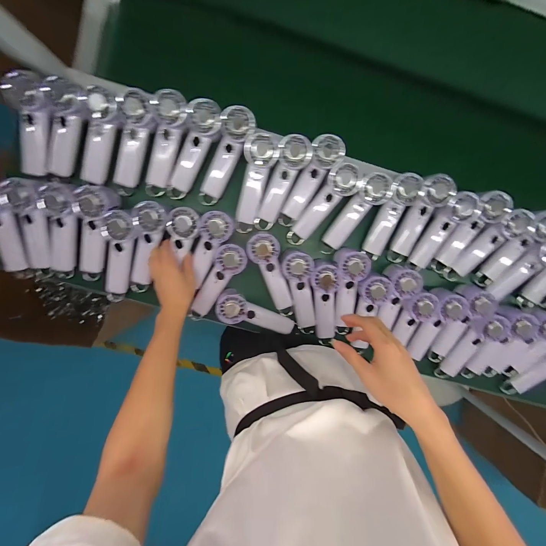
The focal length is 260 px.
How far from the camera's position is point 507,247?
0.576 meters

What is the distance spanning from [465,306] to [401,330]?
145mm

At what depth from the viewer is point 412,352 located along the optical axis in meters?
0.617

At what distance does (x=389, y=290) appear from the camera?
554 millimetres

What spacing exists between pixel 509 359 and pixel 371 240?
450 millimetres

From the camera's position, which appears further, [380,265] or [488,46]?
[488,46]

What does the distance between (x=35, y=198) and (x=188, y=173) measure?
0.944ft

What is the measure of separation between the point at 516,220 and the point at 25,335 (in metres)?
1.599

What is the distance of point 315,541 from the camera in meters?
0.203

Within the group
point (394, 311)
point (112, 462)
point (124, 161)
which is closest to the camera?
point (112, 462)

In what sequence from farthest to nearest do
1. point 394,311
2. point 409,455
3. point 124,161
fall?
point 394,311, point 124,161, point 409,455

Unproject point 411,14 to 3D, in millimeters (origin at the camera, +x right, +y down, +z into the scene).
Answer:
(367, -684, 694)

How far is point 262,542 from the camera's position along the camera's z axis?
20.1 cm

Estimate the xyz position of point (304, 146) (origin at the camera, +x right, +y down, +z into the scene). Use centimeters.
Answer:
(6.0, -24.3, 50.7)

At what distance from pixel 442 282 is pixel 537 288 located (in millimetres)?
219

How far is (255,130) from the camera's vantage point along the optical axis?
1.655 feet

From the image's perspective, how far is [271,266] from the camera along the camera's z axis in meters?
0.554

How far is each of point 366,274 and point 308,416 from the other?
323 millimetres

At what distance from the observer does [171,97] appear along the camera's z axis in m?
0.482

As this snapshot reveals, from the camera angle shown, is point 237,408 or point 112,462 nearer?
point 112,462

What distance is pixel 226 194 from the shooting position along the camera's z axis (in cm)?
57.6

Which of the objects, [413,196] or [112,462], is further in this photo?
[413,196]

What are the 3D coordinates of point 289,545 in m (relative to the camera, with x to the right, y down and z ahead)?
(0.013, 0.207, 0.200)
